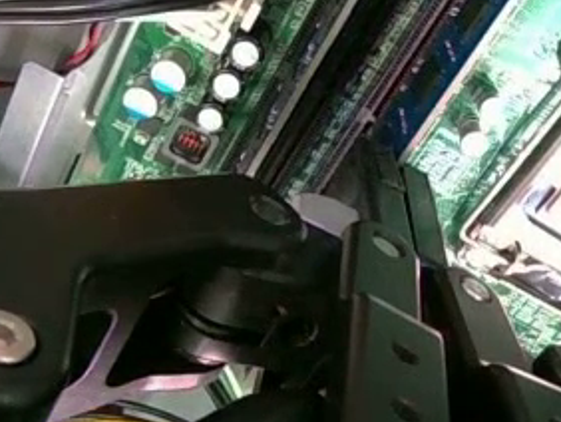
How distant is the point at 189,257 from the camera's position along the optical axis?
4.03 inches

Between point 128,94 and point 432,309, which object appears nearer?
point 432,309

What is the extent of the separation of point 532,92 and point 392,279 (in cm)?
8.5

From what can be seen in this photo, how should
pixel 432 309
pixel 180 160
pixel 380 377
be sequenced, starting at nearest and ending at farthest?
pixel 380 377 < pixel 432 309 < pixel 180 160

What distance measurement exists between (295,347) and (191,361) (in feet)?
0.05

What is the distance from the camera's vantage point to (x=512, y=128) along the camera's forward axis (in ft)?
0.60

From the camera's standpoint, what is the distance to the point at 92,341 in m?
0.10

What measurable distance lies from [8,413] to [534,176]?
0.14 metres

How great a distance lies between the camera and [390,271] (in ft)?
0.38

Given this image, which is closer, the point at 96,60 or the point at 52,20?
the point at 52,20

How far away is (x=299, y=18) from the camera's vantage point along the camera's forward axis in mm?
169

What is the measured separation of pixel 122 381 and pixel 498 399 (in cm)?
5.1

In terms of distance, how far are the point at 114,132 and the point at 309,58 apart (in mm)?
57

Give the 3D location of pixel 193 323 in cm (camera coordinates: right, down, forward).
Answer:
(-1.2, 1.6, 11.2)

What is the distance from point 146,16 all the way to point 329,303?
0.06 m

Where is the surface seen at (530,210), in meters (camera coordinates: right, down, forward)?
(0.061, 0.000, 0.189)

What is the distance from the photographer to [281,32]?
170 millimetres

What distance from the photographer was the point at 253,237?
4.28 inches

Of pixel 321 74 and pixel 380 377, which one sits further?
pixel 321 74

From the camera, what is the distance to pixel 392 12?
0.17 meters

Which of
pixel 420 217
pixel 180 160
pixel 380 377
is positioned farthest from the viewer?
pixel 180 160

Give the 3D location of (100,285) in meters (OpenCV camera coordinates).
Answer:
(-0.021, 0.009, 0.092)

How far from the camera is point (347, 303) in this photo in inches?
4.02
